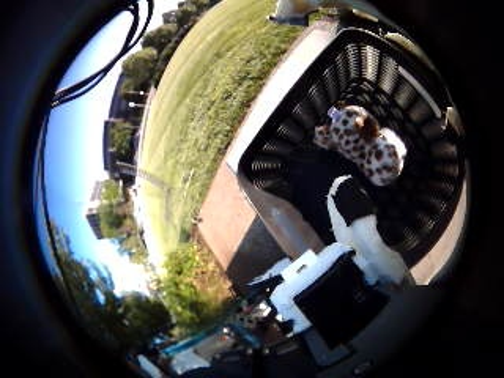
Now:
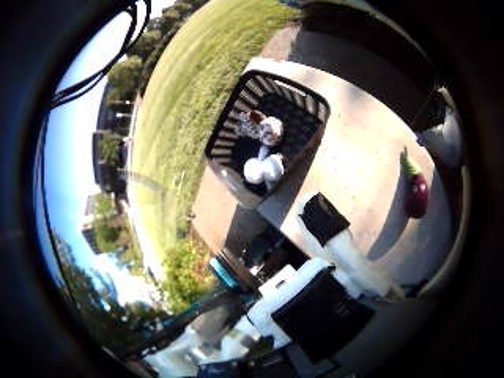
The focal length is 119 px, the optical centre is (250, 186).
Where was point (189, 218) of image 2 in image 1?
[195, 221]
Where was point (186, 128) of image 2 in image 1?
[199, 120]
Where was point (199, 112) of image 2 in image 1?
[214, 103]
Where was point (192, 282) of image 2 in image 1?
[194, 292]
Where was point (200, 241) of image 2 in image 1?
[205, 248]
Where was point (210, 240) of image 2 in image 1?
[217, 249]
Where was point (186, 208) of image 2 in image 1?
[193, 210]
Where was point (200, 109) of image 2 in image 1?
[217, 100]
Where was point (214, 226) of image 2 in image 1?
[224, 235]
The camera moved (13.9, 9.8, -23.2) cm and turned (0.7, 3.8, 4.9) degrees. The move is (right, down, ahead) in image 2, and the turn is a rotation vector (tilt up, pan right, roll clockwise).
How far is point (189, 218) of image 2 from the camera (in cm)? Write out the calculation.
In image 1: (195, 221)
Lens distortion: small
With the camera's turn undone = (195, 221) rotated by (-0.7, -3.8, -4.9) degrees = (188, 229)
Shift in y = 229 - 218 = 11 px
Pixels from centre = 229 - 186 = 43 px
Depth = (focal length · move down - pixels from centre · move ahead) / shift = (119 · 9.8 - 43 · (-23.2)) / 11 = (1166.2 - (-997.6)) / 11 = 2163.8 / 11 = 196.7 cm
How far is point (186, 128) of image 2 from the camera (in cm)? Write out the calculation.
In image 1: (199, 120)
Lens distortion: too large to triangulate
Estimated depth ≈ 168.6 cm
